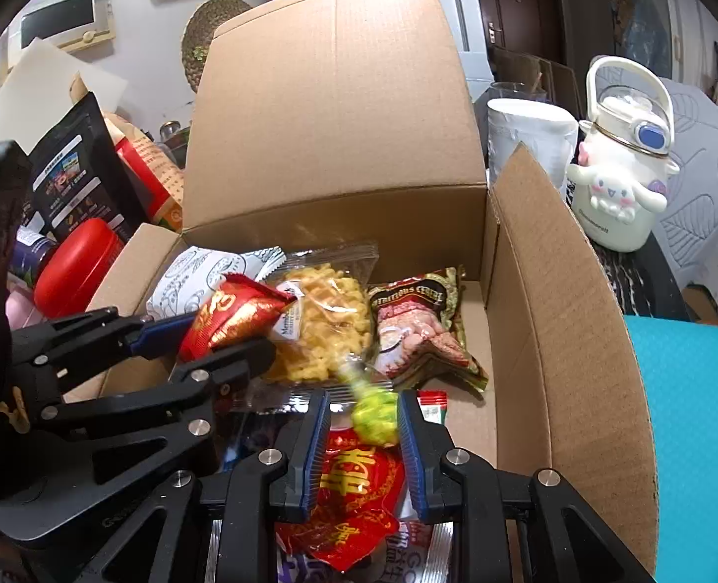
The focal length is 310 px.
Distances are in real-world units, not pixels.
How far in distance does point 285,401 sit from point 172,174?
0.853 feet

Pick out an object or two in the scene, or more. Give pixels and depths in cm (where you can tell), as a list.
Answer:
- white cup [528, 132]: 19.2 cm
- teal mat [691, 424]
- black pouch [77, 177]
- green-wrapped lollipop [374, 415]: 11.0 cm
- white character bottle [618, 177]
- cereal packet [420, 326]: 15.9 cm

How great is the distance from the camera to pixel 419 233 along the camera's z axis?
201 millimetres

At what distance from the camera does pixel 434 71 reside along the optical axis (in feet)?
0.54

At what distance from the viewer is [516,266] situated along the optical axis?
4.94 inches

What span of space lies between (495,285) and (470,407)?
0.08 meters

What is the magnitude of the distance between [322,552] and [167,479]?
62mm

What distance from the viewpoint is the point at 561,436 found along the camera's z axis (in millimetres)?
70

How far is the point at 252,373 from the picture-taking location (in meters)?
0.13

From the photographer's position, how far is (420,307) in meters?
0.17

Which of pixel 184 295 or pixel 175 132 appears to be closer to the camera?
pixel 184 295

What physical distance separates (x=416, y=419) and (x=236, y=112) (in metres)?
0.25

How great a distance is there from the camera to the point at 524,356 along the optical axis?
0.11 metres

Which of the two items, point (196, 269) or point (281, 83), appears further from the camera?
point (281, 83)

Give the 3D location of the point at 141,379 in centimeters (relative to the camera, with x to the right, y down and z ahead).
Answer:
(-15.5, 5.9, 17.0)

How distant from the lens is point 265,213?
7.97 inches

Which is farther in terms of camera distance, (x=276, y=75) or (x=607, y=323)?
(x=276, y=75)

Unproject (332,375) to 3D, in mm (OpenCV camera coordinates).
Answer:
(-14, 43, 153)
